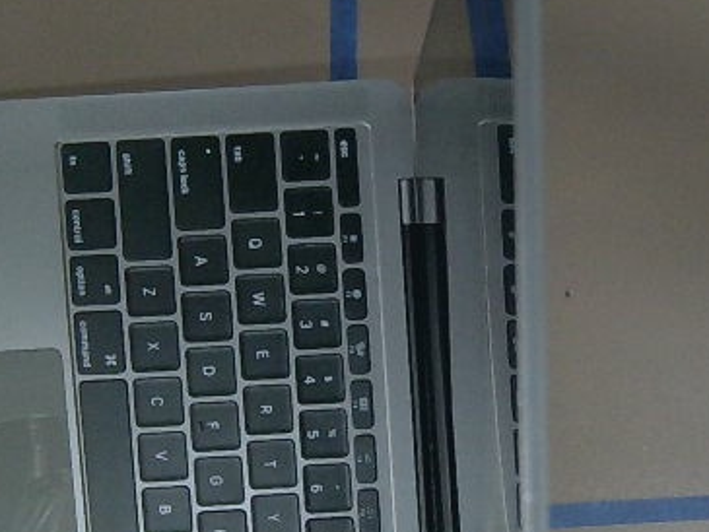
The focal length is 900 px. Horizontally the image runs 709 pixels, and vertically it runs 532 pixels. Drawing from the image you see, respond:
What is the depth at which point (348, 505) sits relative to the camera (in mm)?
331

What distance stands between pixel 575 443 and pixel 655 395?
0.038m

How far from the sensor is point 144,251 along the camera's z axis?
33.0 cm

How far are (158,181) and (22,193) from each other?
0.046 metres

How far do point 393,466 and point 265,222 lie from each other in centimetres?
10.1

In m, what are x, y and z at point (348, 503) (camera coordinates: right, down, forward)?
(-0.002, 0.088, 0.331)

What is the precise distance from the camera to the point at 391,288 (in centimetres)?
33.4

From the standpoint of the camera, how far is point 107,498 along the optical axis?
326mm

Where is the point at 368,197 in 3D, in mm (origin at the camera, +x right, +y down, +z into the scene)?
(5, -25, 335)

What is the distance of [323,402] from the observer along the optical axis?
1.087 feet

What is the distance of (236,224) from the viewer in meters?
0.331

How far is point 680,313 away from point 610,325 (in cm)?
2.9

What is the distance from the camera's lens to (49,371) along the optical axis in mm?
327

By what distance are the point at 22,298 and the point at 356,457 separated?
129mm

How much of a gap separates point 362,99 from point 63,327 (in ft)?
0.437

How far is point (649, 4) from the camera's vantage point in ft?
1.143

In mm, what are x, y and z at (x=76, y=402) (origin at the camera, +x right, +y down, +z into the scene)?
(-98, 49, 329)

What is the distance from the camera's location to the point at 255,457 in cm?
33.0
